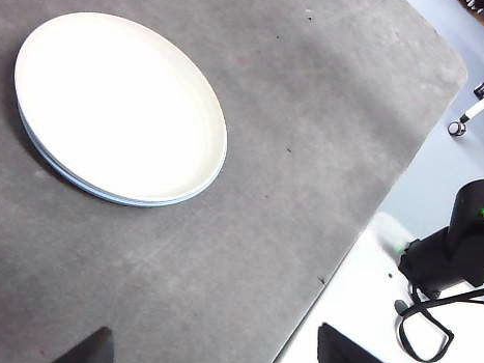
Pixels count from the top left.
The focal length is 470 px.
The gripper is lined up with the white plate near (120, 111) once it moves 0.10 meters to the left and 0.01 meters up.
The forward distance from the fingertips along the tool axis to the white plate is 0.37 meters.
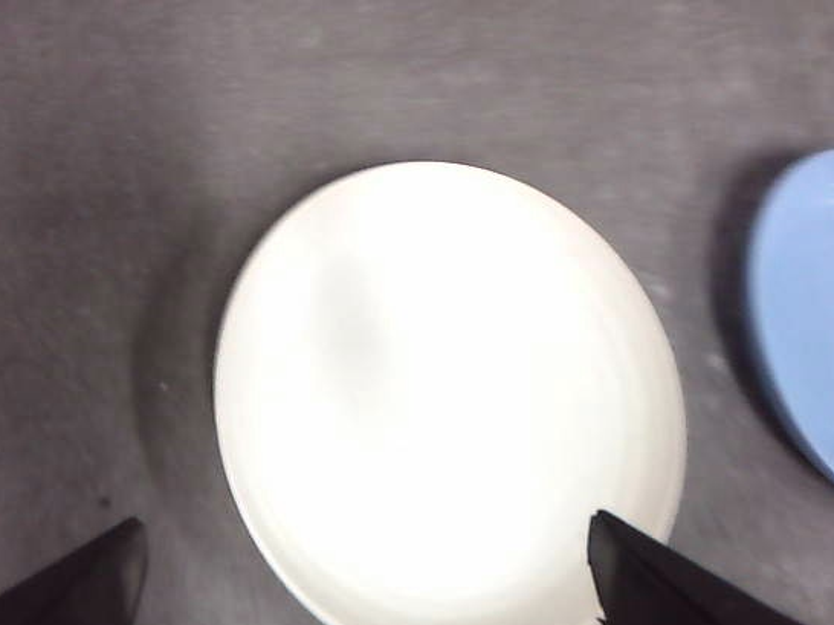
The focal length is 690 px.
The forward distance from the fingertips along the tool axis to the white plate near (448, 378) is 0.18 meters.
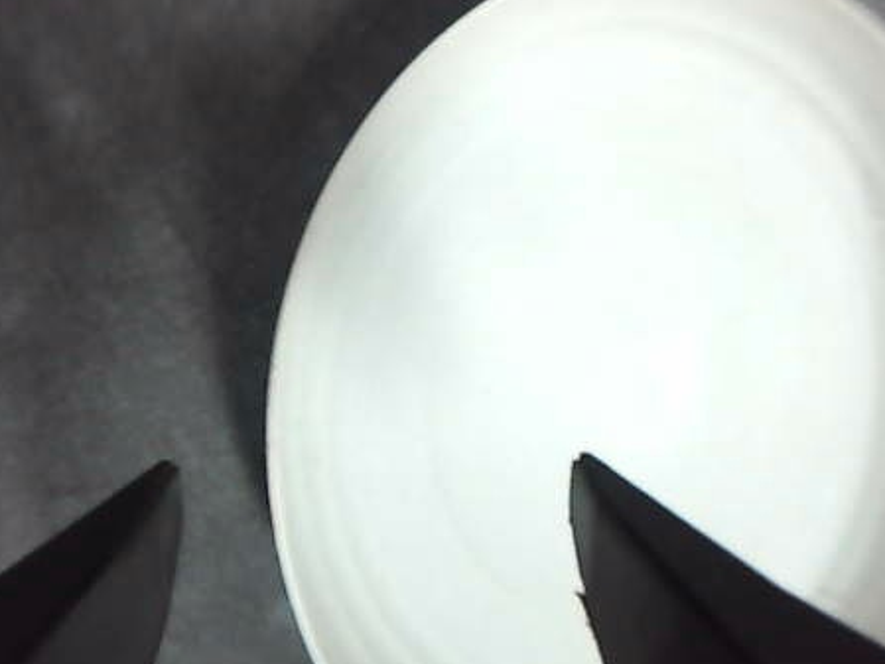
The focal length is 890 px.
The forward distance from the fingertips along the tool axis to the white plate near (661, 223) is 0.11 meters.
